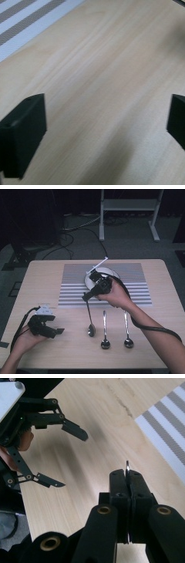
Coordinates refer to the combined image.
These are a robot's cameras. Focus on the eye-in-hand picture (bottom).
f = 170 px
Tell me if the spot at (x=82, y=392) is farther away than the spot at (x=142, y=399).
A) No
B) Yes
B)
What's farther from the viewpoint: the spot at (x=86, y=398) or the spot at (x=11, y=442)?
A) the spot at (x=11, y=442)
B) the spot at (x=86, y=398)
B)
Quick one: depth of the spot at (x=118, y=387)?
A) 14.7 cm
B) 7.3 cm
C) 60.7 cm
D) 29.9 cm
D)
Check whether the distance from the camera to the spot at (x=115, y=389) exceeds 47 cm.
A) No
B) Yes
A)
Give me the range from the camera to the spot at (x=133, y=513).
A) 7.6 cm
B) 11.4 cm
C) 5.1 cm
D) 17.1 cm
A)
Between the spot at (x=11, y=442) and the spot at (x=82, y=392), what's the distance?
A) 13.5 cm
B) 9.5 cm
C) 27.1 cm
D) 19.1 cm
D)
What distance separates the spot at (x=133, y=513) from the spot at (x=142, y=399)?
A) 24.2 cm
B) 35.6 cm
A)
